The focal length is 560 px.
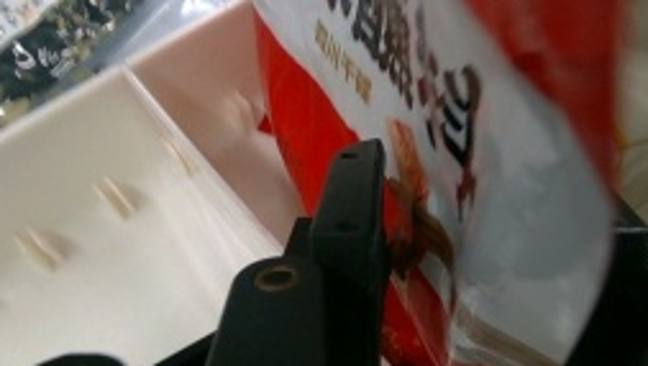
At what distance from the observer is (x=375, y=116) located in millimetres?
92

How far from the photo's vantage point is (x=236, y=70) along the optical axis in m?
0.192

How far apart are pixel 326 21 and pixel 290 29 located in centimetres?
2.0

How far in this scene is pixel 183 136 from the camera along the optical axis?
0.179 meters

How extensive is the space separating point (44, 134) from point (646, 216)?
0.513 feet

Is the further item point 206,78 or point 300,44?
point 206,78

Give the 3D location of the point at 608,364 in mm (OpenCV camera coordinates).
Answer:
(39, 25, 73)

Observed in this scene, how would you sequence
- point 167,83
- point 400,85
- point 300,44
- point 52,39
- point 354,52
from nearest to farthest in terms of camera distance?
point 400,85, point 354,52, point 300,44, point 167,83, point 52,39

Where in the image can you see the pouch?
(439, 31)

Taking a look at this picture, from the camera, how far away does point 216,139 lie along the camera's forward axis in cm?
20.5

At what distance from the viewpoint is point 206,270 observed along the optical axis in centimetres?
18.8

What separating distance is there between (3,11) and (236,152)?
0.356 feet

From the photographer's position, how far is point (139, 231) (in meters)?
0.195

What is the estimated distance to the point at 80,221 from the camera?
0.189 meters

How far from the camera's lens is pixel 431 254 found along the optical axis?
0.079m

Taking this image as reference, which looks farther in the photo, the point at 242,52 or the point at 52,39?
the point at 52,39

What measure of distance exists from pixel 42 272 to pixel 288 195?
78 mm

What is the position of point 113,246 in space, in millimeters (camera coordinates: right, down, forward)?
(-67, 20, 193)
